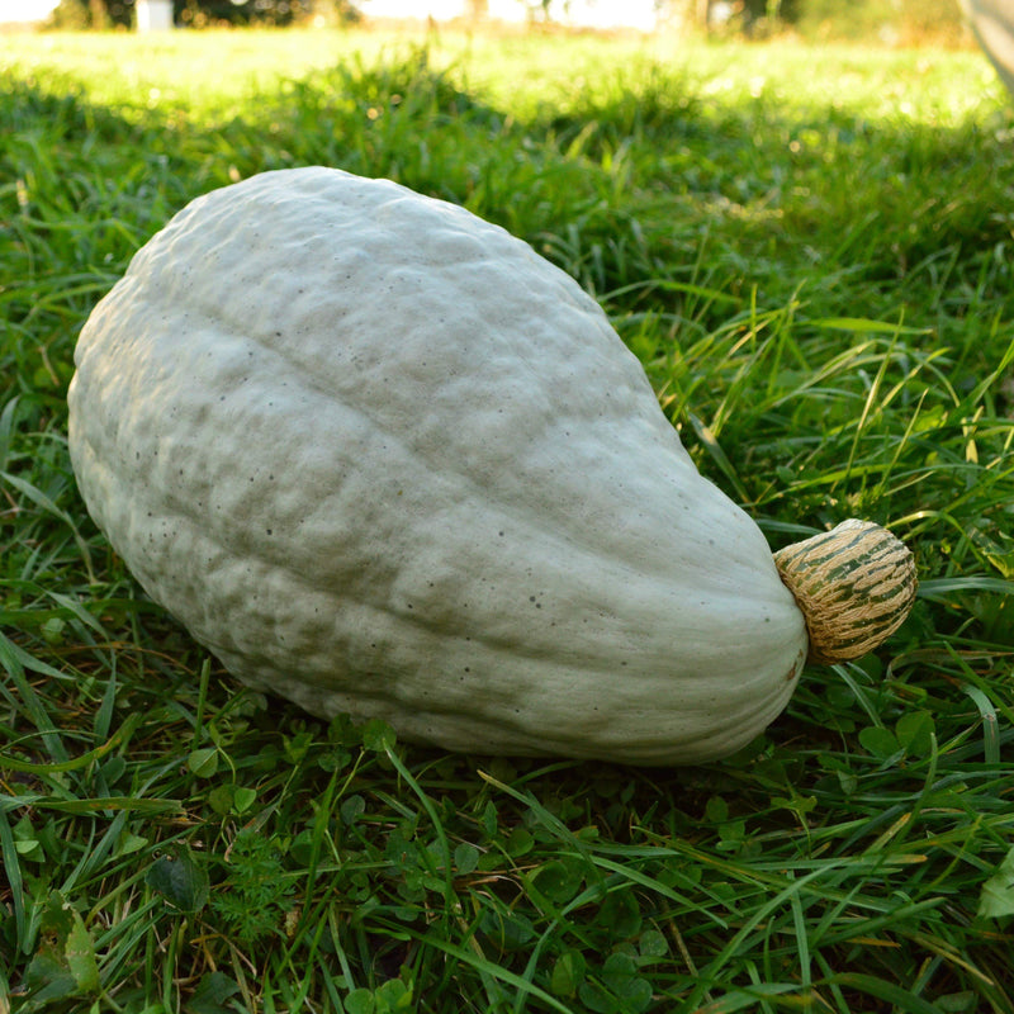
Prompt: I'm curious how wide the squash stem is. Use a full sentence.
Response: The width of the squash stem is 0.062 m.

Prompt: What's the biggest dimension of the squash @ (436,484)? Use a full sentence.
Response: In the real world, the longest dimension of the squash @ (436,484) is about 0.349 m.

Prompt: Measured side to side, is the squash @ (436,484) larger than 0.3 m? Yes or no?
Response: no

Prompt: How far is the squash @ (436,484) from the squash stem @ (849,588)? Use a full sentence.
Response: From the squash @ (436,484) to the squash stem @ (849,588) it is 0.189 m.

